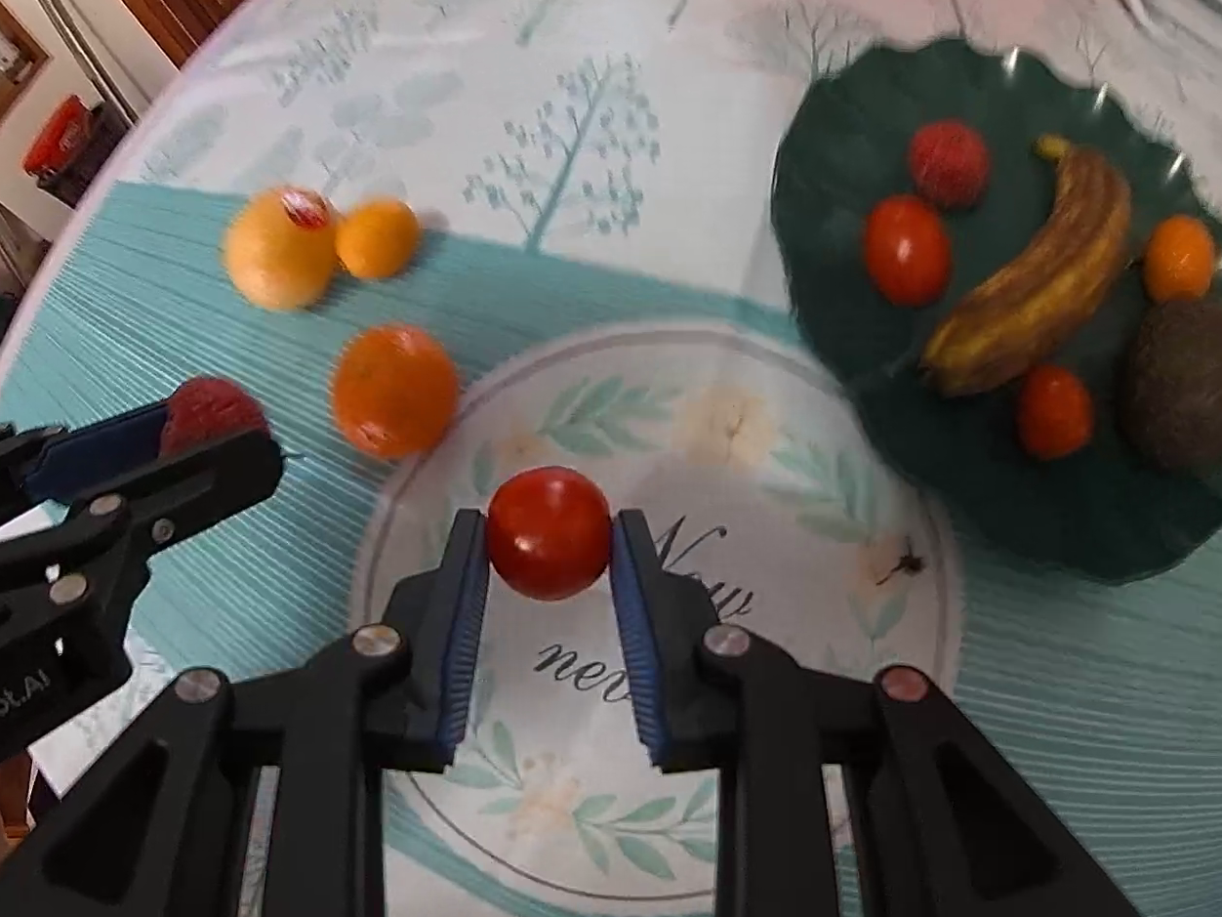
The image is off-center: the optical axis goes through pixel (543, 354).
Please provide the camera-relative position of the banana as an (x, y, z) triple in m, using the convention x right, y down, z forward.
[0.142, -0.016, 0.141]
